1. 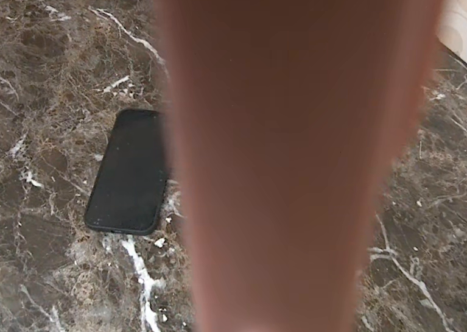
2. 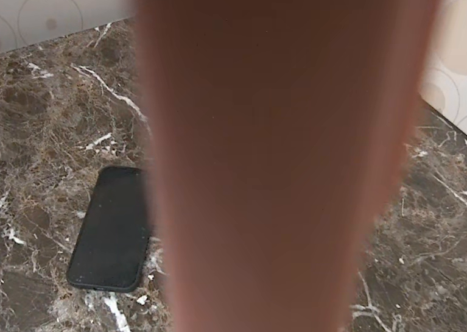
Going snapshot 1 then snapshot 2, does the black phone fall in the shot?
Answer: yes
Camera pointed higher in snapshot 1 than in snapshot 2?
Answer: no
